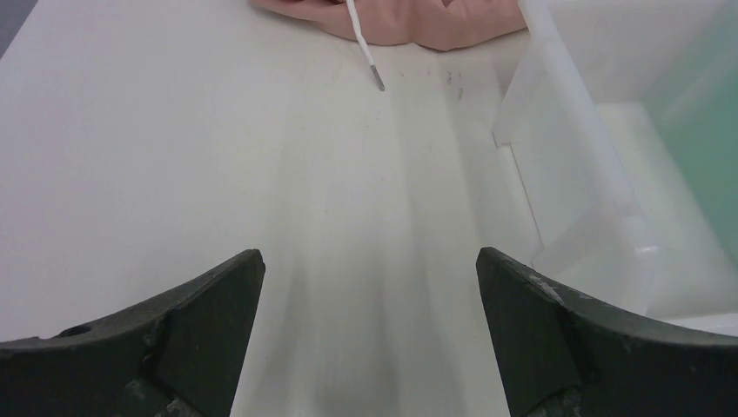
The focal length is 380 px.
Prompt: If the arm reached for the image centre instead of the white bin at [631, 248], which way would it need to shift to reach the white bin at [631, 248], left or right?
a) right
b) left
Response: a)

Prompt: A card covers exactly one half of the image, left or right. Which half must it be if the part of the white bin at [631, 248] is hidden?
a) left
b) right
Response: b)

